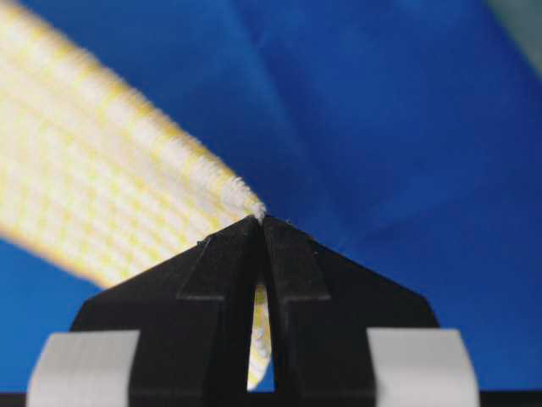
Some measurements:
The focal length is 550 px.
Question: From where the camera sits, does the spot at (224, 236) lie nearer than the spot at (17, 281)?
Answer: yes

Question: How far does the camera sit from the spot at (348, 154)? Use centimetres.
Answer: 32.5

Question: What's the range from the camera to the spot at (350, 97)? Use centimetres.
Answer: 33.8

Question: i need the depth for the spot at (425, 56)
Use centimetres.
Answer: 34.7

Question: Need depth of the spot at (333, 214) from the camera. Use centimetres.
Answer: 31.3

